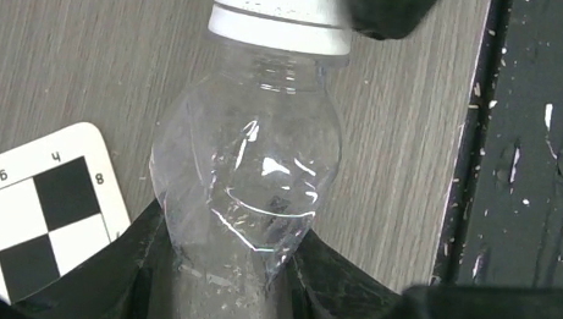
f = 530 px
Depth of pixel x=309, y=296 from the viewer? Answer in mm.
Approximately 79 millimetres.

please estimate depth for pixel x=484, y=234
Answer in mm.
Approximately 300 millimetres.

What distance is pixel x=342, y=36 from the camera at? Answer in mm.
Approximately 107 millimetres.

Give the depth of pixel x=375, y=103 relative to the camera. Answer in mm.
Approximately 309 millimetres.

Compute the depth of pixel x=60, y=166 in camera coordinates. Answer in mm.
Approximately 316 millimetres.

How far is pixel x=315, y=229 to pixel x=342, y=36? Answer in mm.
Approximately 210 millimetres.

